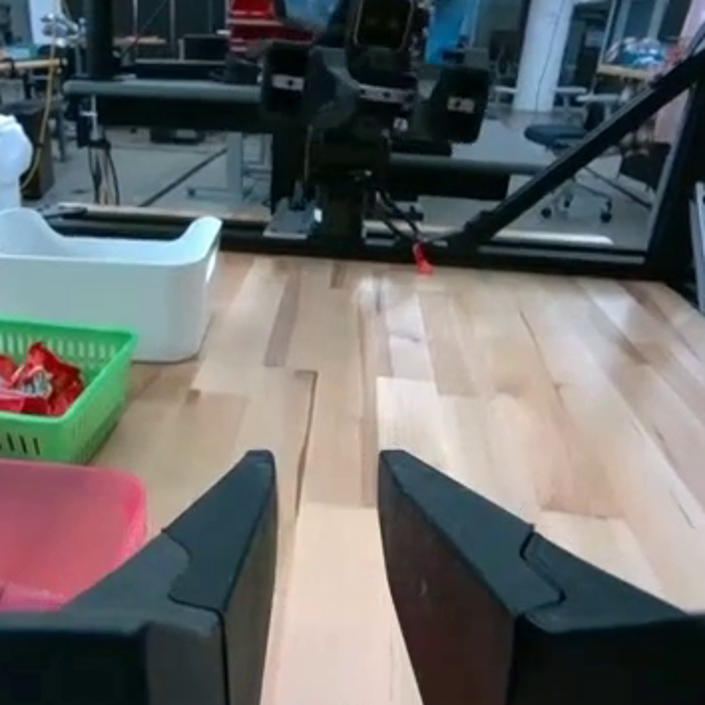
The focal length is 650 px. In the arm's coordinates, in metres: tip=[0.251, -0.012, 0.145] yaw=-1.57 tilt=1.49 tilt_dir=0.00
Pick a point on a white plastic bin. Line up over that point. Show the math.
White plastic bin: pixel (130, 285)
Going straight down, the gripper lands: below the picture
Gap right in the picture ≈ -0.106 m
Gap up in the picture ≈ 0.345 m
Picture right, in the arm's axes = (cos(yaw), sin(yaw)) = (cos(-1.57), sin(-1.57)) = (0.001, -1.000)
Picture up, in the arm's axes = (-sin(yaw), cos(yaw)) = (1.000, 0.001)
Move = gap right * picture right + gap up * picture up = -0.106 * (0.001, -1.000) + 0.345 * (1.000, 0.001) = (0.345, 0.106) m
Goal = tip + move = (0.251, -0.012) + (0.345, 0.106) = (0.596, 0.094) m
Length of the move = sqrt(0.345^2 + 0.106^2) = 0.361 m
Lined up to begin with (within 0.02 m)? 0.361 >= 0.02, so no
